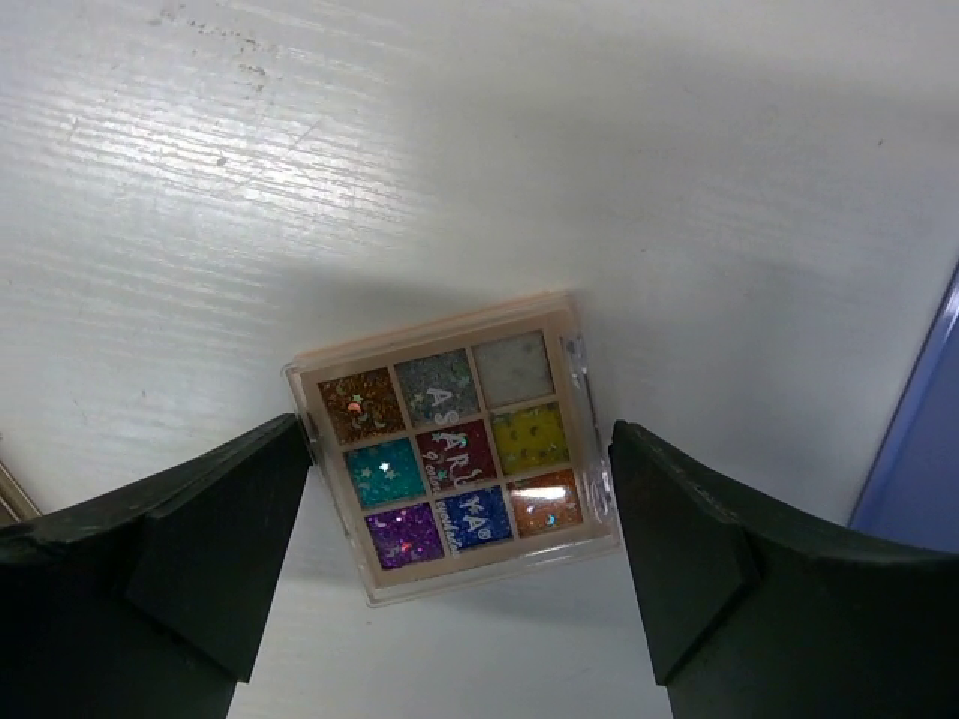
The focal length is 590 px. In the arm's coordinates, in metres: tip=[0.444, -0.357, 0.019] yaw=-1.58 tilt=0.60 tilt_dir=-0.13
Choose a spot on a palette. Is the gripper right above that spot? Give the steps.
Palette: pixel (451, 427)
Where the gripper would land: (455, 430)
Gap right in the picture ~ -0.001 m
Gap up in the picture ~ 0.001 m
Picture right, in the arm's axes = (cos(yaw), sin(yaw)) = (cos(-1.58), sin(-1.58)) = (-0.009, -1.000)
Picture up, in the arm's axes = (-sin(yaw), cos(yaw)) = (1.000, -0.009)
Move = gap right * picture right + gap up * picture up = -0.001 * (-0.009, -1.000) + 0.001 * (1.000, -0.009) = (0.001, 0.001) m
Target = tip + move = (0.444, -0.357) + (0.001, 0.001) = (0.445, -0.356) m
Distance to move = sqrt(0.001**2 + 0.001**2) = 0.001 m
Lined up (within 0.02 m)? 0.001 < 0.02, so yes
